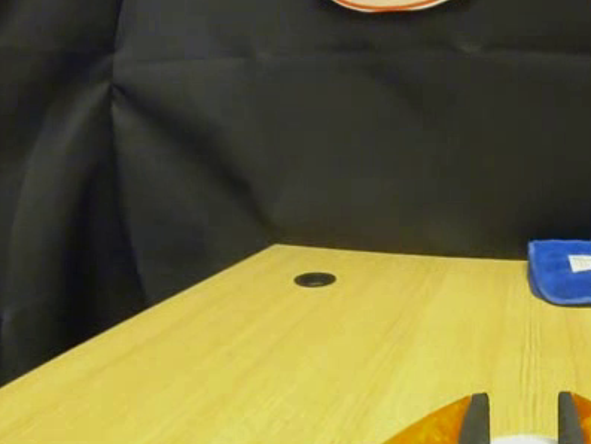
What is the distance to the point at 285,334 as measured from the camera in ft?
1.603

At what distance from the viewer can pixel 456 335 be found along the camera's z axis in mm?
448

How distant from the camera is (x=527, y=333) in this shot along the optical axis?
0.427m

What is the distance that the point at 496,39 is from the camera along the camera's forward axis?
53.9 centimetres

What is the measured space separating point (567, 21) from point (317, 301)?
0.510 m

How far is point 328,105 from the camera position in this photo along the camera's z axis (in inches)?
26.78

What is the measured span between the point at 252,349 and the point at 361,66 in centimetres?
44.3

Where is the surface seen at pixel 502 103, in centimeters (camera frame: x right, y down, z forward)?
(26.3, -18.0, 56.4)

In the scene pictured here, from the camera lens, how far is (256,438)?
315 millimetres

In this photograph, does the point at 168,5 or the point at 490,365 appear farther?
the point at 168,5

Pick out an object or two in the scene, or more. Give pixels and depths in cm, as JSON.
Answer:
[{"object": "wooden table", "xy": [234, 385], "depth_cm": 39.2}]

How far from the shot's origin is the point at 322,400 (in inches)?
14.22

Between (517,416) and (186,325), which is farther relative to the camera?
(186,325)

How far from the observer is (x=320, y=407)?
1.151 feet

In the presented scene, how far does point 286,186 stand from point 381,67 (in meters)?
0.255

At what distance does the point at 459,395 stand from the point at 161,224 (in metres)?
0.611

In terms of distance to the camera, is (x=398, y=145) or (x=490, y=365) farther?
(x=398, y=145)

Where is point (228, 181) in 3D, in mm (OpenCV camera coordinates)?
(-114, -72, 785)
